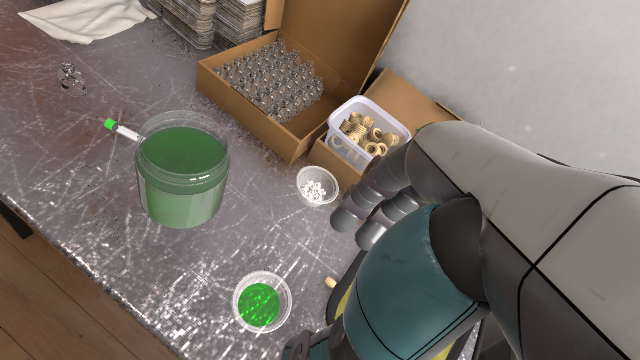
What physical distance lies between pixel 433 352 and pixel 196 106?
49.0 centimetres

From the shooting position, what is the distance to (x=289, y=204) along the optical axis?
461 mm

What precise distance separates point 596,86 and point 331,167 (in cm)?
36.7

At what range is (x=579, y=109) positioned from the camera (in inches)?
17.76

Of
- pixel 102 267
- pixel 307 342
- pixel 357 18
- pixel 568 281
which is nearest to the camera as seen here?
pixel 568 281

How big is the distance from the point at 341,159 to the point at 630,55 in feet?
1.225

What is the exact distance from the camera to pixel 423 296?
0.092 m

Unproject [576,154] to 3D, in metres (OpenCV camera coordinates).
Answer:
(0.382, -0.038, 0.485)

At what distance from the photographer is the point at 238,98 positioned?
482 millimetres

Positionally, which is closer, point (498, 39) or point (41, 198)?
point (41, 198)

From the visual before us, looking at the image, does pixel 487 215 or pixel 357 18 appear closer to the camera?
pixel 487 215

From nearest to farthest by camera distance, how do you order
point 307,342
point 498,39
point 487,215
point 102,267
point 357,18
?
point 487,215 < point 307,342 < point 102,267 < point 498,39 < point 357,18

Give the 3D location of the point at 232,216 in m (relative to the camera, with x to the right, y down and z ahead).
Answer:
(-0.113, 0.047, 0.420)

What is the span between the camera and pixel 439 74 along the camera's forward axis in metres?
0.523

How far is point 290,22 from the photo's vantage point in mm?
583

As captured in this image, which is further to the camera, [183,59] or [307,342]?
[183,59]

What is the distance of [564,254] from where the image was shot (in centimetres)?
6.6

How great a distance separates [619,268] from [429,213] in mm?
46

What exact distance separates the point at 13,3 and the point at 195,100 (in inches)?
11.96

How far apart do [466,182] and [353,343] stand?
0.212 feet

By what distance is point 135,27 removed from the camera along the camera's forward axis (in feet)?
1.817

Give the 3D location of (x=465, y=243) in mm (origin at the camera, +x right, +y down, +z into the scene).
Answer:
(39, 17, 86)

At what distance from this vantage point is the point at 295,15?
566mm
